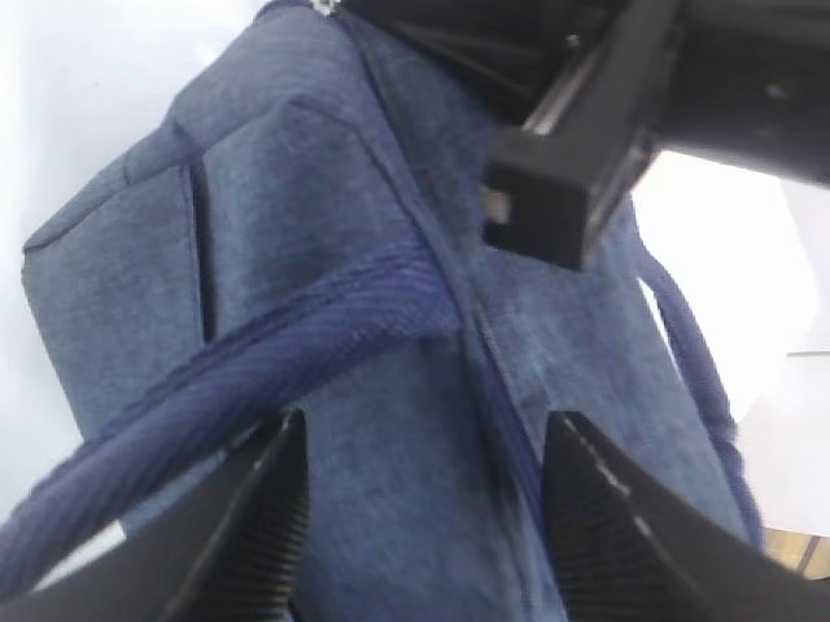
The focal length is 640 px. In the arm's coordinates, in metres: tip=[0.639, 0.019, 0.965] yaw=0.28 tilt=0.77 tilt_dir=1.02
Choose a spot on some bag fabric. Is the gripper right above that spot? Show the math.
Bag fabric: at (391, 390)
Where the gripper would land: (405, 453)
Offset right in the picture ~ -0.003 m
Offset up in the picture ~ 0.012 m
Picture right, in the arm's axes = (cos(yaw), sin(yaw)) = (cos(0.28), sin(0.28)) = (0.961, 0.276)
Picture up, in the arm's axes = (-sin(yaw), cos(yaw)) = (-0.276, 0.961)
Move = offset right * picture right + offset up * picture up = -0.003 * (0.961, 0.276) + 0.012 * (-0.276, 0.961) = (-0.006, 0.011) m
Goal = tip + move = (0.639, 0.019) + (-0.006, 0.011) = (0.633, 0.030) m
Distance to move = sqrt((-0.006)**2 + 0.011**2) = 0.013 m
Lined up (within 0.02 m)? 0.013 < 0.02, so yes
